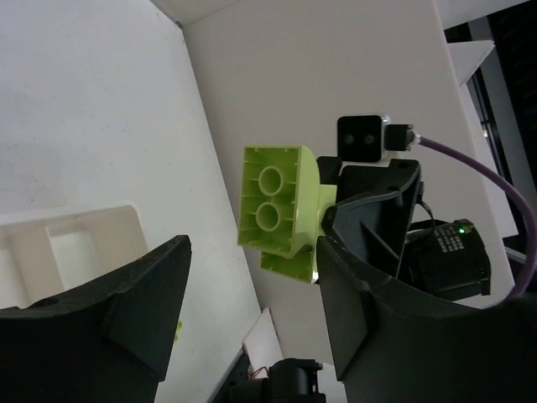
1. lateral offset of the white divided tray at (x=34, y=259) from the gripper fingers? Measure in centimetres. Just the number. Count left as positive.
18.0
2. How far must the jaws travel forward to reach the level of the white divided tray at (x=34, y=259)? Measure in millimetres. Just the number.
47
